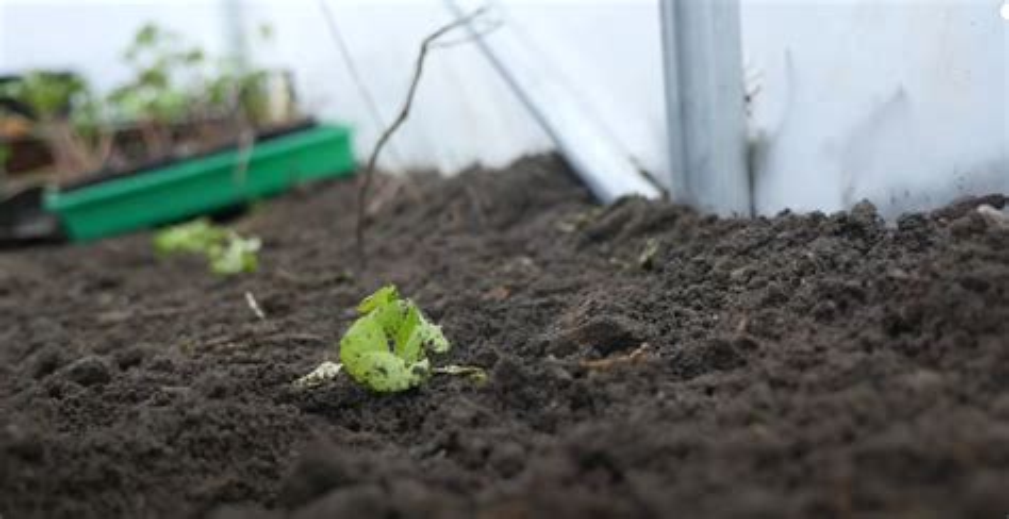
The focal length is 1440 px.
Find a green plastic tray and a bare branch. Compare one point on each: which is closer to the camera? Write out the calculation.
Green plastic tray: at (203, 183), depth ≈ 174.1 cm
Bare branch: at (399, 122), depth ≈ 115.0 cm
Compare the depths: 115.0 < 174.1
Closer: bare branch
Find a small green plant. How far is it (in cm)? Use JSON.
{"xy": [390, 347], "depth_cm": 97.5}
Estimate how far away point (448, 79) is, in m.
1.551
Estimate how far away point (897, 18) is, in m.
1.024
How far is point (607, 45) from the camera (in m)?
1.286
